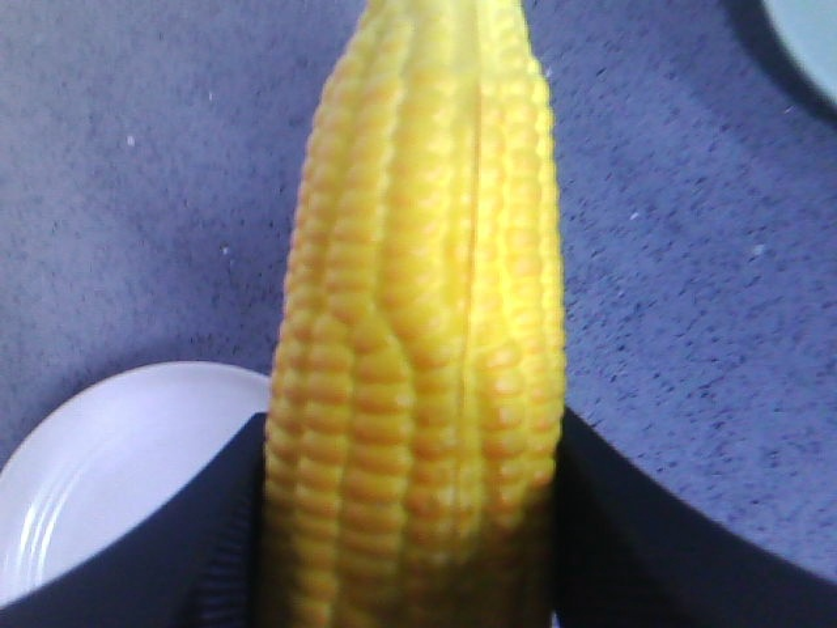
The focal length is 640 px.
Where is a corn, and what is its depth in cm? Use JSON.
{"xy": [416, 404], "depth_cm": 8.5}
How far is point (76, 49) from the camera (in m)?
0.352
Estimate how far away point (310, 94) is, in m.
0.325
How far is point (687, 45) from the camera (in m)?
0.298
